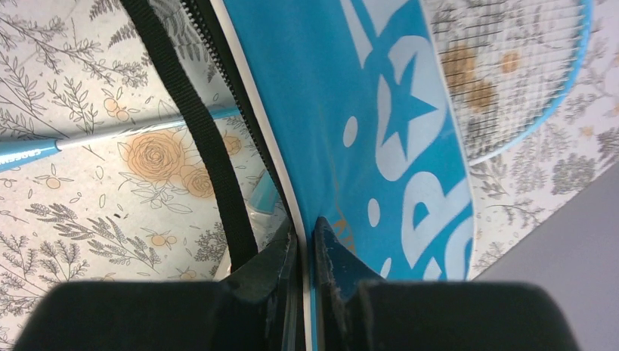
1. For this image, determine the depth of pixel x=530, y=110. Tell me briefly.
I'd estimate 32.6 cm.
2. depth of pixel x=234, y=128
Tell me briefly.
Its depth is about 26.2 cm.
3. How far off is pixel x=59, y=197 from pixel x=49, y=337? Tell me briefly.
It comes to 27.7 cm.
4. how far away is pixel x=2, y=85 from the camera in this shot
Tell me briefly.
21.3 cm, roughly.
